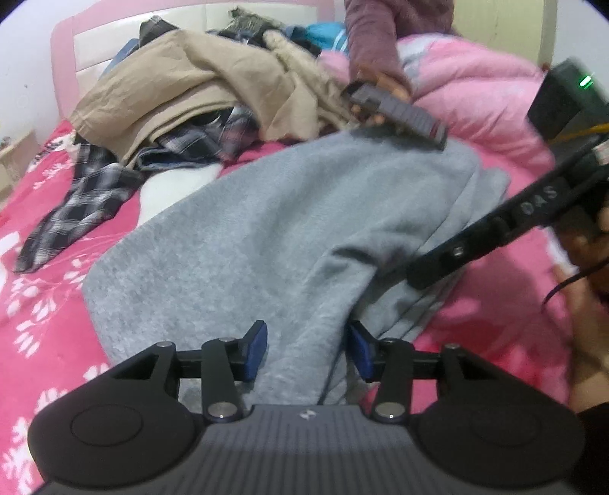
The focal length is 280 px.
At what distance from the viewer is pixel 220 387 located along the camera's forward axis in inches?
2.77

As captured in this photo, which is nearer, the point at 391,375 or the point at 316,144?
the point at 391,375

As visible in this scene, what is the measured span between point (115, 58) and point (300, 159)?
454 mm

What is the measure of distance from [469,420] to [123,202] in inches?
15.97

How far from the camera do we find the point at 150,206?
0.993ft

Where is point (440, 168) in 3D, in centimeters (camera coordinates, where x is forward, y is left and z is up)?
(30.4, -16.2, 11.1)

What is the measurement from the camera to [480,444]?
1.68 inches

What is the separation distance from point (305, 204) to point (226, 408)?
0.213 metres

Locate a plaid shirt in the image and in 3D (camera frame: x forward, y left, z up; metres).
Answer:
(76, 213), at (0.280, 0.301, 0.062)

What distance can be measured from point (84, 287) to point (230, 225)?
0.448 ft

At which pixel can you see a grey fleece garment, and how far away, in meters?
[274, 228], 0.230 meters

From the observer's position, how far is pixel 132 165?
1.123 feet

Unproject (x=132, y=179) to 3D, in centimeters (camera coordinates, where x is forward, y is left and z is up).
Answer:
(33.7, 24.4, 11.5)

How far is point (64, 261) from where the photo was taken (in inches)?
8.97

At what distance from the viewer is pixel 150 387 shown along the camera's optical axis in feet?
0.208

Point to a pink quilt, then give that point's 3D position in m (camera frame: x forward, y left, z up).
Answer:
(468, 99), at (0.463, -0.347, 0.345)

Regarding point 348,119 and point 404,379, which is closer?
point 404,379

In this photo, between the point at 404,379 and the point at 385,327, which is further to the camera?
the point at 385,327

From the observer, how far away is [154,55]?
28.4cm

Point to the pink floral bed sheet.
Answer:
(42, 327)

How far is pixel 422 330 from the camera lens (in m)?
0.201
